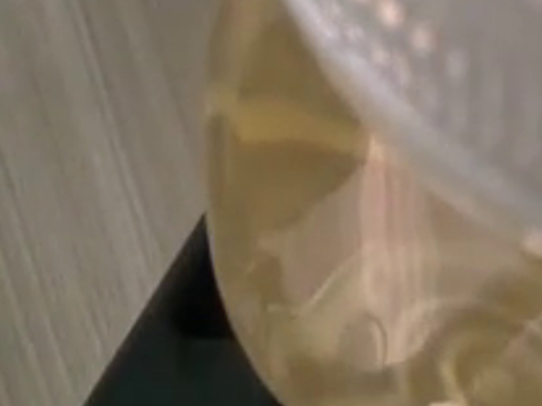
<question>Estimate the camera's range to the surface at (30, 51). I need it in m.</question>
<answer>0.384</answer>
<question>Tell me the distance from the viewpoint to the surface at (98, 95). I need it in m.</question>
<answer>0.394</answer>
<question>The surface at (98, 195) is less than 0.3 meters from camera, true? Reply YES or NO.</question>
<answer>NO</answer>
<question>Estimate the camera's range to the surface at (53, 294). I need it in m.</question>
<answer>0.377</answer>
